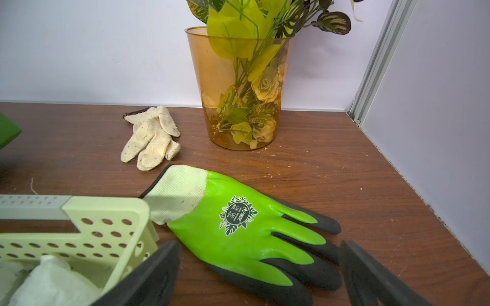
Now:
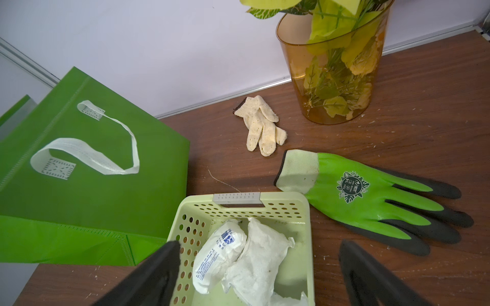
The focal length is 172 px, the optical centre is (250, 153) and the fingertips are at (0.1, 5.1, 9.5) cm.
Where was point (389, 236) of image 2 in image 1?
[267, 283]
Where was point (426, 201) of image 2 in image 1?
[311, 234]
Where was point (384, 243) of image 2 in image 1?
[262, 296]
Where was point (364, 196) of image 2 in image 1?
[248, 226]
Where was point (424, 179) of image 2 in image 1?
[310, 211]
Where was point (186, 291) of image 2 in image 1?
out of view
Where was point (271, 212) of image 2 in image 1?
[93, 243]
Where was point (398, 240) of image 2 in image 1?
[278, 288]
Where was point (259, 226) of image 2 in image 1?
[54, 272]
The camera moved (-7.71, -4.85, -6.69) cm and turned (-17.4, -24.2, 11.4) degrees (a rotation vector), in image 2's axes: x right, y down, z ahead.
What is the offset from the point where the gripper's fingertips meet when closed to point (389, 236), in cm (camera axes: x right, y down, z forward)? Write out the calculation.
In image 1: (267, 283)
Lens distortion: small
Corrected for the turn = (267, 283) rotated by (17.4, 24.2, -11.4) degrees = (360, 215)
Shift in x = 360 - 389 = -29 px
Pixels from centre = 360 - 250 = 110 px
Depth = (focal length · move right - pixels from centre · move ahead) / shift = (172 · (-7.71) - 110 · (-6.69)) / (-29) = (-1326.12 - (-735.9)) / (-29) = -590.22 / (-29) = 20.4 cm
Right of the camera ≈ 16.4 cm
Down from the camera ≈ 9.3 cm
From the fingertips = (right, down, depth) - fingertips = (16.4, 9.3, 20.4) - (0.1, 5.1, 9.5) = (16.3, 4.2, 10.9) cm
Between the fingers? no
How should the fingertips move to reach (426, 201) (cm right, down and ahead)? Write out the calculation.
In image 1: (311, 234)
Lens distortion: small
Corrected for the turn = (311, 234) rotated by (17.4, 24.2, -11.4) degrees = (417, 167)
Shift in y = 167 - 201 = -34 px
Pixels from centre = 167 - 153 = 14 px
Depth = (focal length · move down - pixels from centre · move ahead) / shift = (172 · (-4.85) - 14 · (-6.69)) / (-34) = (-834.2 - (-93.66)) / (-34) = -740.54 / (-34) = 21.8 cm
Right of the camera ≈ 22.4 cm
Down from the camera ≈ 5.7 cm
From the fingertips = (right, down, depth) - fingertips = (22.4, 5.7, 21.8) - (0.1, 5.1, 9.5) = (22.3, 0.6, 12.3) cm
Between the fingers? no
